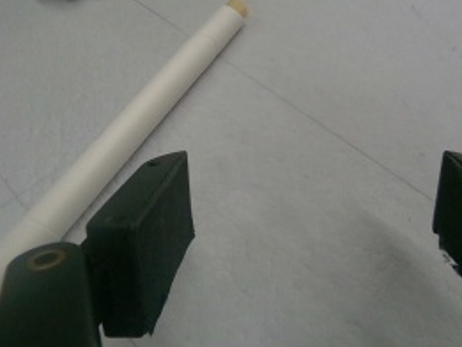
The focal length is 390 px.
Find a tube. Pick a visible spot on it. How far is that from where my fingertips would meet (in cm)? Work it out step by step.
Where the fingertips would meet: at (309, 177), depth ≈ 11.2 cm
Tube: at (126, 130), depth ≈ 13.1 cm
Forward = object depth − fingertip depth = 13.1 − 11.2 = 1.9 cm
Right of the fingertips ≈ -6.1 cm
Down from the fingertips ≈ -1.5 cm
Straight-line distance = √(forward² + right² + down²) = √(1.9² + (-6.1)² + (-1.5)²) = 6.6 cm
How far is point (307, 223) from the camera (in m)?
0.126
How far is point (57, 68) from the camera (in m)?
0.163
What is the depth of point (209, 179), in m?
0.134
